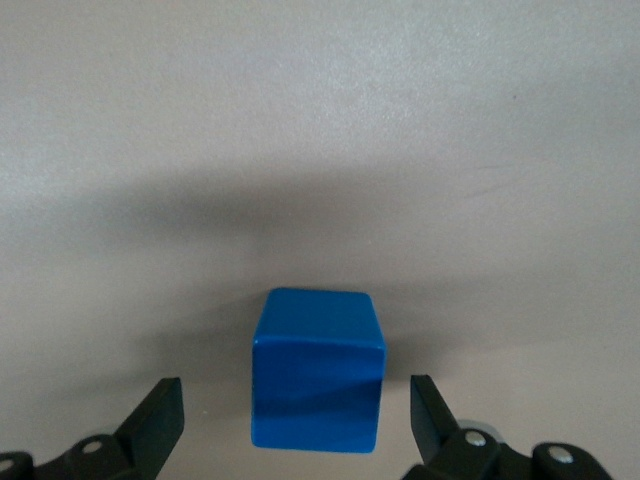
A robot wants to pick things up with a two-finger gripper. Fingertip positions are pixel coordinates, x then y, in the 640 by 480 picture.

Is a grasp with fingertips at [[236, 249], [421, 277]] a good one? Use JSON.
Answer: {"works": false, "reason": "misses"}

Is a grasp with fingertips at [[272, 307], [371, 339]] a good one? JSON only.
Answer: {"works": false, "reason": "too_narrow"}

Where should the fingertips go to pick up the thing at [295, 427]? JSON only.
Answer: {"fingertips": [[237, 354], [395, 358]]}

